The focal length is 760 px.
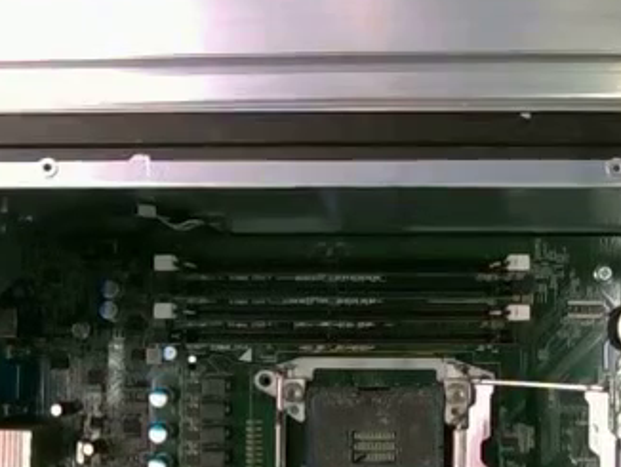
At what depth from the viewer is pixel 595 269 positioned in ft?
1.055

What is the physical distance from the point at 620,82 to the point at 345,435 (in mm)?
206

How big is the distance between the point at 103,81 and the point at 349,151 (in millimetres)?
220

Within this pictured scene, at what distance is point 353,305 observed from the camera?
12.83 inches

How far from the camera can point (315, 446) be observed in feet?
1.040

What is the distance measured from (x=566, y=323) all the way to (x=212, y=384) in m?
0.154

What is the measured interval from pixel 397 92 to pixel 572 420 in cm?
16.8

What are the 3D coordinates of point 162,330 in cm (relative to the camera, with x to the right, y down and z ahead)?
(-6.1, 4.0, 31.5)

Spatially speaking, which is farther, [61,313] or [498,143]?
[61,313]

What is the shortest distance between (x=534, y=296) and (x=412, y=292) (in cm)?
5.3

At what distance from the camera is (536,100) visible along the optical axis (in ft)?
1.157

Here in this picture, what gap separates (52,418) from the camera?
1.080 feet

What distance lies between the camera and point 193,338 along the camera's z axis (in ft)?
1.080

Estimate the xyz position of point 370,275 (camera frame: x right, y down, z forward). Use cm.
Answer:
(2.6, 1.8, 32.7)

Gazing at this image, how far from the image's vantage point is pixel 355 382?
0.320 metres

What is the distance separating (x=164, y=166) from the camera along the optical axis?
0.614 ft

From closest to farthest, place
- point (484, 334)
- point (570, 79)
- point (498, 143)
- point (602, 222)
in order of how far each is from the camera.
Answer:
point (498, 143), point (602, 222), point (484, 334), point (570, 79)

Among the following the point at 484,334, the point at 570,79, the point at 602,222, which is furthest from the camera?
the point at 570,79

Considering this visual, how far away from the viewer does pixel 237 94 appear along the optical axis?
1.192 ft

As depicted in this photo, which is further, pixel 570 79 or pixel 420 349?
pixel 570 79

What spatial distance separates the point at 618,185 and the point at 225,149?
0.095 m

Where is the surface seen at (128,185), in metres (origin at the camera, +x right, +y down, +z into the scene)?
(-0.044, -0.011, 0.187)
